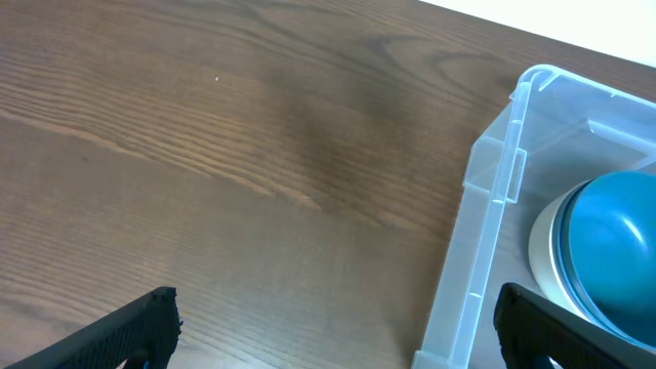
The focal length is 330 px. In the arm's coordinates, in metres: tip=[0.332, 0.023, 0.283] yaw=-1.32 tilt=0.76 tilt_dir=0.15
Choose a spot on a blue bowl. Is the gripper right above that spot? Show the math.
Blue bowl: at (609, 215)
Spot straight below the gripper: (303, 291)
Offset right in the image ~ 0.345 m
Offset up in the image ~ 0.085 m
Image right, in the arm's axes = (cos(yaw), sin(yaw)) = (cos(-1.32), sin(-1.32)) = (0.248, -0.969)
Image up, in the arm's axes = (-sin(yaw), cos(yaw)) = (0.969, 0.248)
Move = offset right * image right + offset up * image up = 0.345 * (0.248, -0.969) + 0.085 * (0.969, 0.248) = (0.168, -0.313) m
New position = tip + move = (0.332, 0.023) + (0.168, -0.313) = (0.500, -0.290) m
Length of the move = sqrt(0.168**2 + (-0.313)**2) = 0.355 m
Lined up (within 0.02 m)? 0.355 >= 0.02, so no
